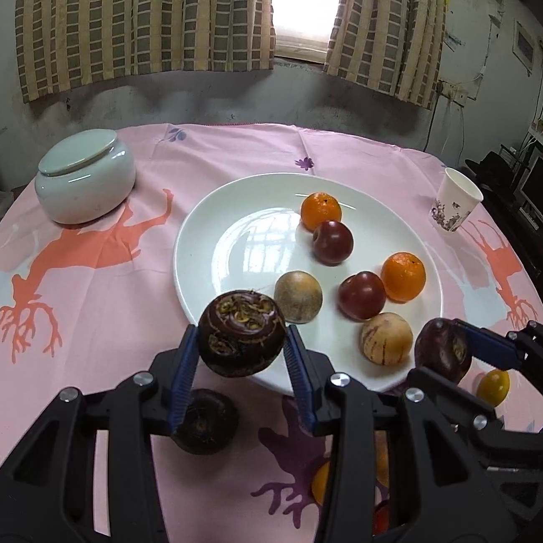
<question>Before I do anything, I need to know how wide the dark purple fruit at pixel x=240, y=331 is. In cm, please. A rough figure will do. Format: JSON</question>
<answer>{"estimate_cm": 4}</answer>
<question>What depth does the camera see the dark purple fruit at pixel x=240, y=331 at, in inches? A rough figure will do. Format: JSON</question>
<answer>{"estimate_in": 4}</answer>
